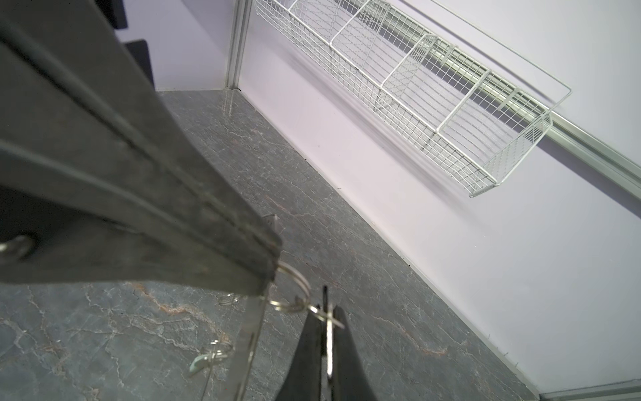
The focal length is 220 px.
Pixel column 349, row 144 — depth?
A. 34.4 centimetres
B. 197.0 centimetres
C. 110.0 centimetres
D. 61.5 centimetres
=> D
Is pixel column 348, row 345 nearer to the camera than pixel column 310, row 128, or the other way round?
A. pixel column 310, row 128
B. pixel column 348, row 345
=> B
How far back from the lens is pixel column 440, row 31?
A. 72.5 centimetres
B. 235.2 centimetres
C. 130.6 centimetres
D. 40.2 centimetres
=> D
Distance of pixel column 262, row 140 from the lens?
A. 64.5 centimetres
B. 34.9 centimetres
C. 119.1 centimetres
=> A
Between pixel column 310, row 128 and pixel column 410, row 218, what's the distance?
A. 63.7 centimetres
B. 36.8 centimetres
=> B
